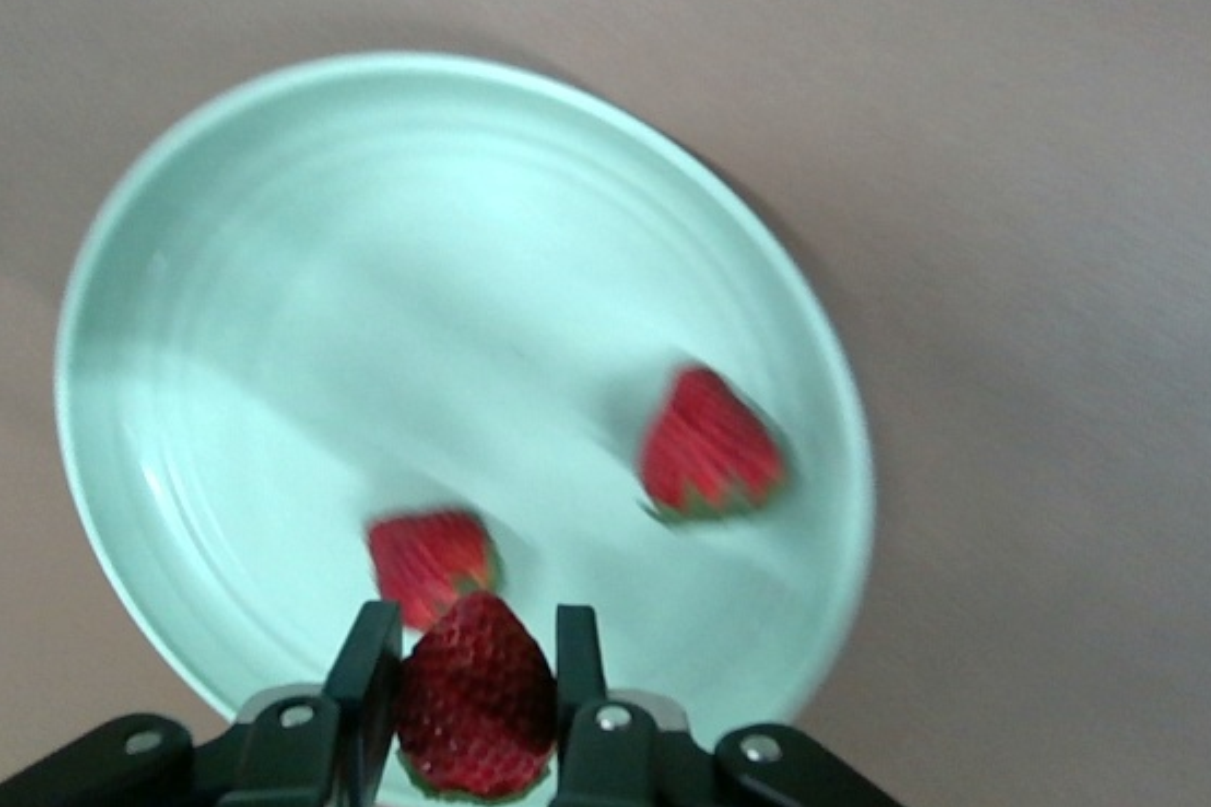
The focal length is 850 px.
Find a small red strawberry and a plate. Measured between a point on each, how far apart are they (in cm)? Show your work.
Small red strawberry: at (431, 556), depth: about 21.0 cm
Plate: at (398, 278), depth: about 21.0 cm
Difference across the image: about 6.9 cm
Depth difference = 21.0 - 21.0 = 0.0 cm
Total distance = sqrt(difference across the image^2 + depth difference^2) = sqrt(6.9^2 + 0.0^2) = 6.9 cm
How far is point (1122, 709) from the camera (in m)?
0.212
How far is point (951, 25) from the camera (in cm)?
17.0
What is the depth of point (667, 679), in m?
0.227
